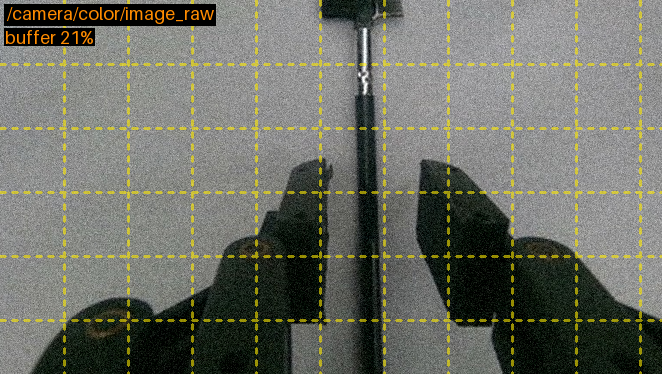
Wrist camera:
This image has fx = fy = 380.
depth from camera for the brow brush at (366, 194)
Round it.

12 centimetres or so.

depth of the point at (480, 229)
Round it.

Somewhere near 7 centimetres.

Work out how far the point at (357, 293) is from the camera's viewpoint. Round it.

The camera is 12 centimetres from the point at (357, 293).

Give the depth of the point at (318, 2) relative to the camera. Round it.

It's roughly 12 centimetres from the lens.

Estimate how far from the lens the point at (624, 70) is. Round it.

Around 13 centimetres.

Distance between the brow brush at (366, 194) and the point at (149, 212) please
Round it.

It's about 7 centimetres.

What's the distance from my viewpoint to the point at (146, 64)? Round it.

Approximately 12 centimetres.

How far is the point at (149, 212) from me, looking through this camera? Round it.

I'd say 12 centimetres.

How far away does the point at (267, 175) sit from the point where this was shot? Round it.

Around 12 centimetres.

